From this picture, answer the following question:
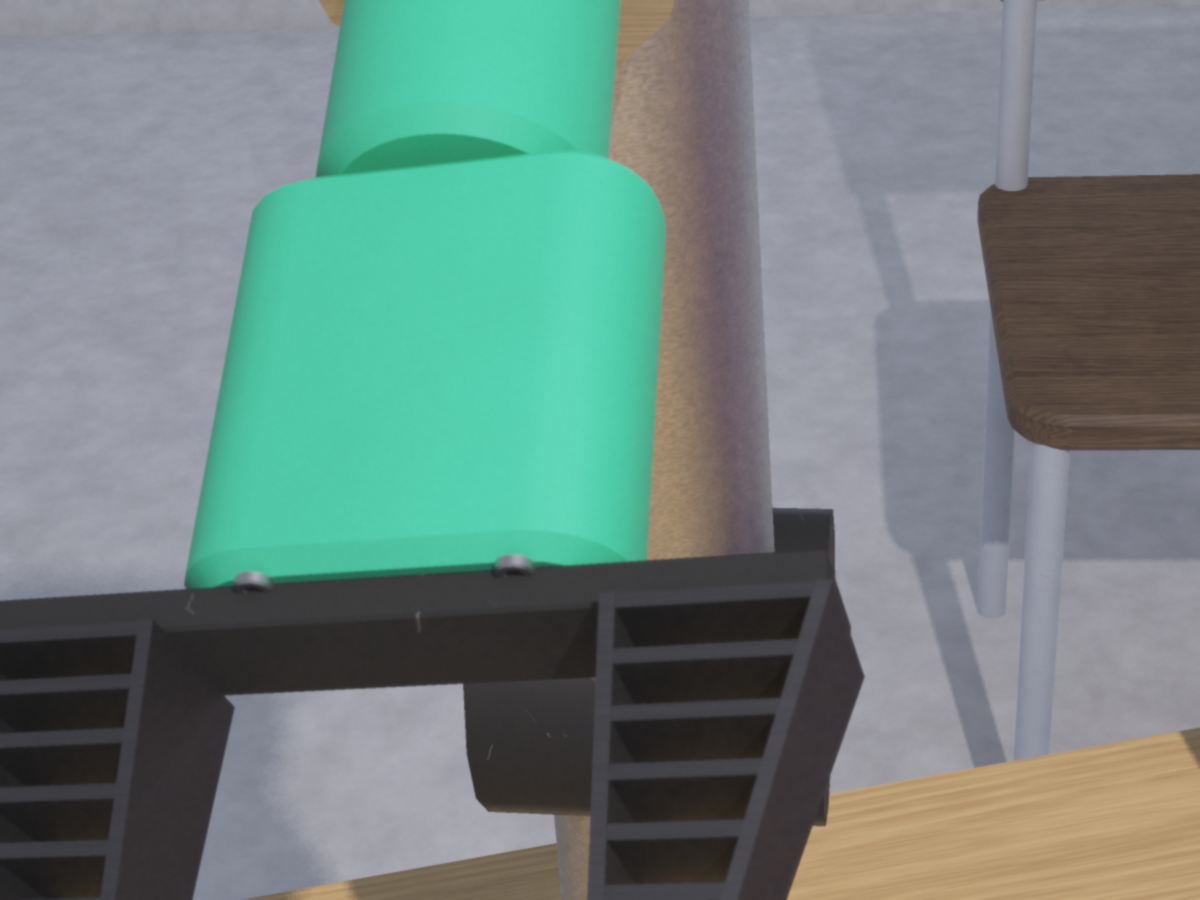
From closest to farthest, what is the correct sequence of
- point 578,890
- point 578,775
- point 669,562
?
point 669,562 → point 578,775 → point 578,890

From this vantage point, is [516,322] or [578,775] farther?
[578,775]

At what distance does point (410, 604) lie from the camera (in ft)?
0.844

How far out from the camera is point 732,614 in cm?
24.6

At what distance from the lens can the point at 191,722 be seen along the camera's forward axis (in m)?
0.270

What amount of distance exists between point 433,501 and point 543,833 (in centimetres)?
162.2

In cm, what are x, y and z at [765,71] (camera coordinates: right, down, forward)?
(26.1, -59.7, 332.8)

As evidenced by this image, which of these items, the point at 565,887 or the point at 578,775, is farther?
the point at 565,887

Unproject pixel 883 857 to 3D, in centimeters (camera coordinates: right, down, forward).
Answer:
(9.9, 14.2, 73.7)

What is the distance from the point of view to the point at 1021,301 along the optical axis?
166.1cm

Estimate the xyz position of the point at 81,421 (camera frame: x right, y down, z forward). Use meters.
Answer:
(-0.617, -0.034, 2.512)

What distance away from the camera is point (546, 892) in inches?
28.80

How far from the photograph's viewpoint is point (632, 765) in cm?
23.8

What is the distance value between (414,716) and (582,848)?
1.475m

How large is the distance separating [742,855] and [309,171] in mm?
2939

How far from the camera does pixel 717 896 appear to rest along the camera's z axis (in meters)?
0.229

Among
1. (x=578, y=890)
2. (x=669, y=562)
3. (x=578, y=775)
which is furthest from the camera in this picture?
(x=578, y=890)

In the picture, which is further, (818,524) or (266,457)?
(818,524)

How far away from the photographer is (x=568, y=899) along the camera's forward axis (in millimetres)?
562

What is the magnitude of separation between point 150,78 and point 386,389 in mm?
3323

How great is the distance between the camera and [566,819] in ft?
1.773

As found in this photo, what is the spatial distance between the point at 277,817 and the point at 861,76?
1810 mm

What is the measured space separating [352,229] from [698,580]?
0.074m
